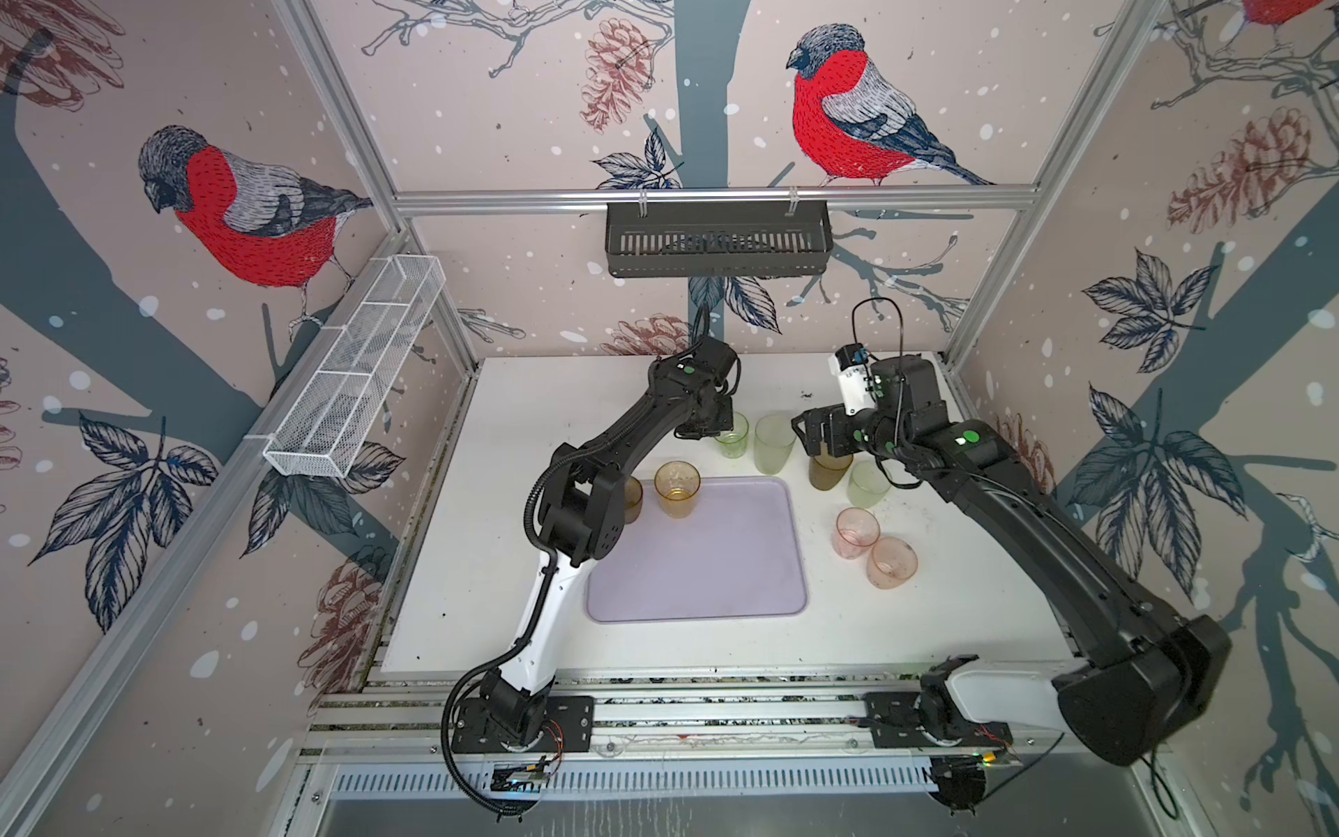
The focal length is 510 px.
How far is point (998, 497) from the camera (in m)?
0.485
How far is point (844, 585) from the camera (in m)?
0.880
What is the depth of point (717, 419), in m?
0.883
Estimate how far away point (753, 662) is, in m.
0.809
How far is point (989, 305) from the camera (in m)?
1.120
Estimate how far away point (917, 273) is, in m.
1.098
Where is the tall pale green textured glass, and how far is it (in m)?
(772, 443), 0.931 m
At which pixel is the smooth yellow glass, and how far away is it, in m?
(677, 482), 0.981 m
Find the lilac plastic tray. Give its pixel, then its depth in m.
(703, 548), 0.917 m
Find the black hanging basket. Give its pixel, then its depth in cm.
(755, 238), 107.7 cm
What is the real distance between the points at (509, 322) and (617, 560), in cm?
62.1
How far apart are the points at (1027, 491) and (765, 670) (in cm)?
51.1
